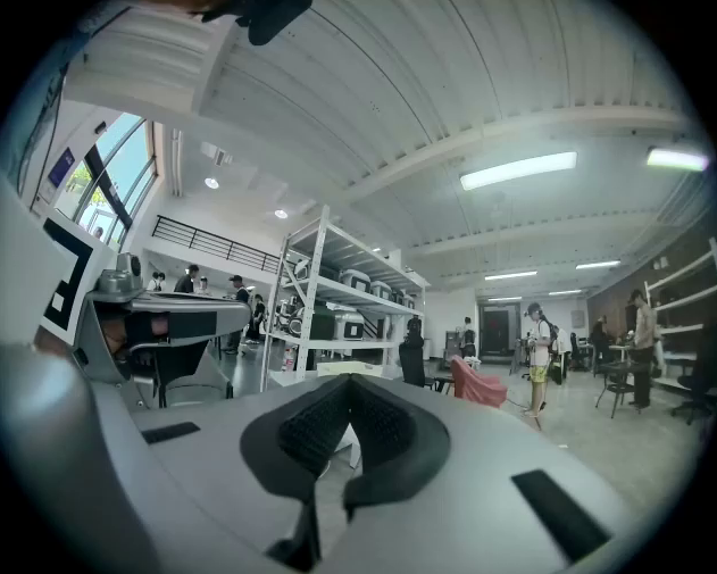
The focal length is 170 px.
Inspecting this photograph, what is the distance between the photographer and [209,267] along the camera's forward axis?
4806 mm

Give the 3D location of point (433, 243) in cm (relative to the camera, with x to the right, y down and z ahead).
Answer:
(146.4, -84.4, 316.2)

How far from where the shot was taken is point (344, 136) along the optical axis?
4.570 feet

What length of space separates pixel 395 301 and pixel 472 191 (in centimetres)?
174.5

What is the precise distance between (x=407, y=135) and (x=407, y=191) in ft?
2.549

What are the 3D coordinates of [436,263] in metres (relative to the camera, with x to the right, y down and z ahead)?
(1.948, -0.595, 4.051)

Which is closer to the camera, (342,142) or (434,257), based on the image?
(342,142)

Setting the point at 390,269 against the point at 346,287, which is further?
the point at 390,269

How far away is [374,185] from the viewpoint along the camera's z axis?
5.861 ft

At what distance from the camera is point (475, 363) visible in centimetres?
231.7

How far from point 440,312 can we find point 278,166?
5.792 metres

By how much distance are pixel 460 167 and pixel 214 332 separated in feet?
7.674

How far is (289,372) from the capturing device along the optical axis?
1.303 metres

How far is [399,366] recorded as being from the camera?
8.353ft

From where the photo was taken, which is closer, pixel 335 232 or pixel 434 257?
pixel 335 232

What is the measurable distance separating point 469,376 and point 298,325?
1.880 m

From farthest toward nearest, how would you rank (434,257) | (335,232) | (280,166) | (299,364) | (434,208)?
(434,257) → (434,208) → (280,166) → (335,232) → (299,364)

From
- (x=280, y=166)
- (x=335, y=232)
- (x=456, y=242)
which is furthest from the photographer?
(x=456, y=242)

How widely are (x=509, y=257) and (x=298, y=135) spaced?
445.2cm

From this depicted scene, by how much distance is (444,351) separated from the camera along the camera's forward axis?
5077 millimetres

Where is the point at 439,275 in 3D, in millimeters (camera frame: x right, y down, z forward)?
(2362, -336, 4774)

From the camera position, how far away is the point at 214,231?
15.998 ft

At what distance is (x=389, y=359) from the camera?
266.2 centimetres
